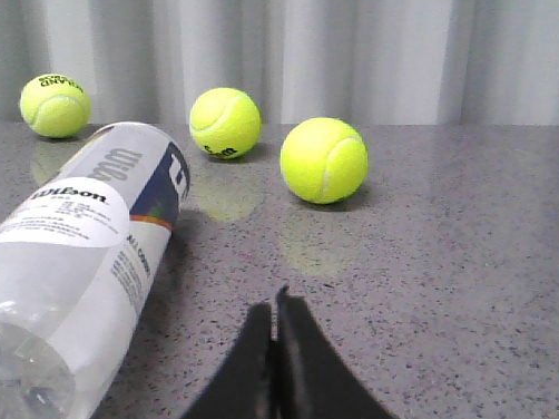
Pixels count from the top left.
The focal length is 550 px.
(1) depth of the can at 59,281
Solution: The depth is 20.2 centimeters.
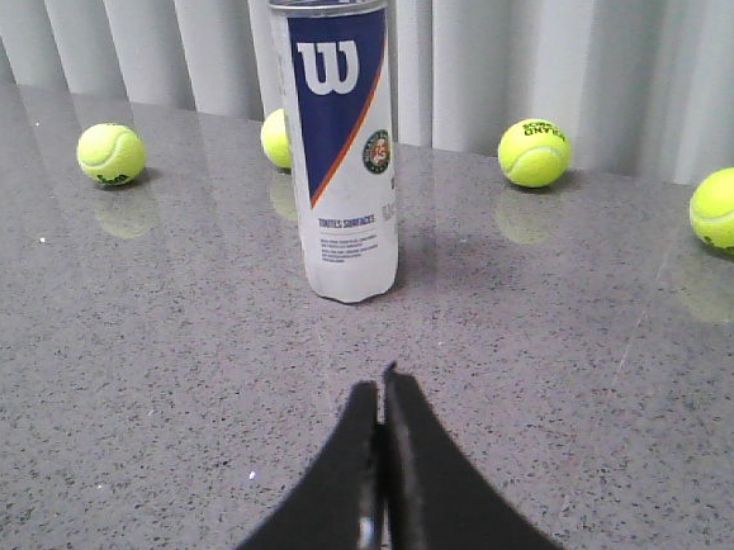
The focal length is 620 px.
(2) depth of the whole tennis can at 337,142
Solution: The depth is 39.2 centimeters.
